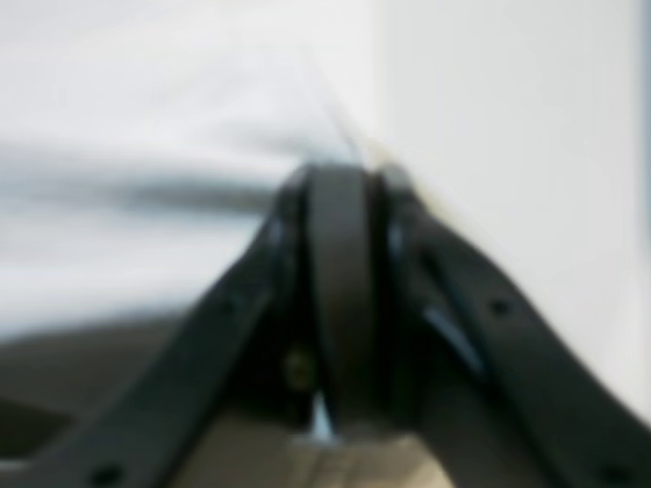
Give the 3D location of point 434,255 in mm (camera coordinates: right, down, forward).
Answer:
(16, 2, 94)

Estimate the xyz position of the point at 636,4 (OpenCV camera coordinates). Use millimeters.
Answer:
(116, -89, 231)

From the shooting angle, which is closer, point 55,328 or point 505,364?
point 505,364

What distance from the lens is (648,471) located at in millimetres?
55

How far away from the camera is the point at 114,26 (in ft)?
0.678

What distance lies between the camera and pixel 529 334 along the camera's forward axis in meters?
0.076

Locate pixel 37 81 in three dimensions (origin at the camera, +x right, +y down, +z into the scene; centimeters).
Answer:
(-8.4, -4.8, 19.6)

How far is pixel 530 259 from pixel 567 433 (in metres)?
0.143

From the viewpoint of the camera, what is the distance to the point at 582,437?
2.35 inches

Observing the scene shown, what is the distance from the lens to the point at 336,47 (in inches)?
8.68

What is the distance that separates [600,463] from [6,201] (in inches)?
6.63

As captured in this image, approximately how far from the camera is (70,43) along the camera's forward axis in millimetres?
203

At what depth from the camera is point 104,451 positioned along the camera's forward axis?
0.062m

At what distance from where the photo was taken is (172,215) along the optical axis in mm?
176

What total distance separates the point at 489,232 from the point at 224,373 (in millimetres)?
143

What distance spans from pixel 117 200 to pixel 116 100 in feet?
0.109

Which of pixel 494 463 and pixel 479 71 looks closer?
pixel 494 463

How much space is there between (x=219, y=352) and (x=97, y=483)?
22 millimetres

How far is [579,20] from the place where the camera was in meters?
0.228

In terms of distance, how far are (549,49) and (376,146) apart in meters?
0.075

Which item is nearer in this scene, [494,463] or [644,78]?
[494,463]
